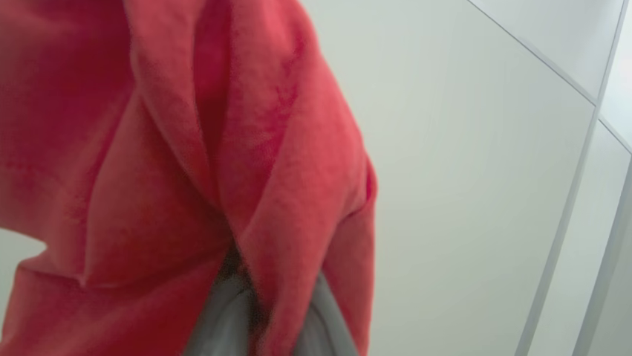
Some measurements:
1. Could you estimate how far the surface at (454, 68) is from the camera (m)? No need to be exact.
The surface at (454, 68) sits about 0.78 m away.
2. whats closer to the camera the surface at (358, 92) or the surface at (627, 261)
The surface at (358, 92) is the nearer one.
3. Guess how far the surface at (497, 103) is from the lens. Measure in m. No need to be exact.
Looks like 0.86 m.
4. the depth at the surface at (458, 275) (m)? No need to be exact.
The surface at (458, 275) sits about 0.85 m away.
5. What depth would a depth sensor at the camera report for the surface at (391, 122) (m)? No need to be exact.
Roughly 0.71 m from the viewpoint.
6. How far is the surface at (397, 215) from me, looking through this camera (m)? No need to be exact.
Roughly 0.74 m from the viewpoint.
